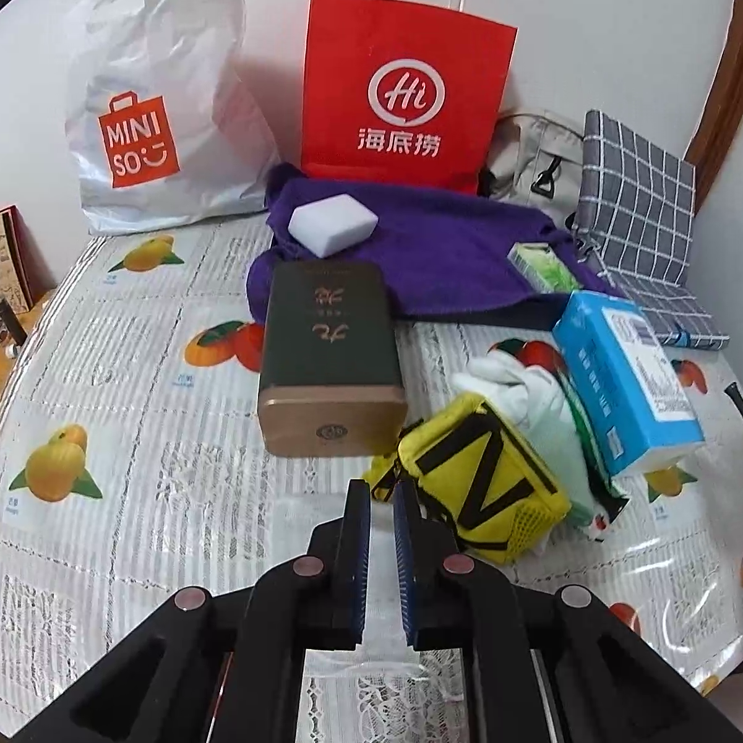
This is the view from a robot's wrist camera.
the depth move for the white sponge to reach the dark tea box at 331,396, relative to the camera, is closer
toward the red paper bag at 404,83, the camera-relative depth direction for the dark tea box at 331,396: farther
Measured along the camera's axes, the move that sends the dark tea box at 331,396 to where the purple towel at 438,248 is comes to 89 mm to the right, 161 mm up and 199 mm forward.
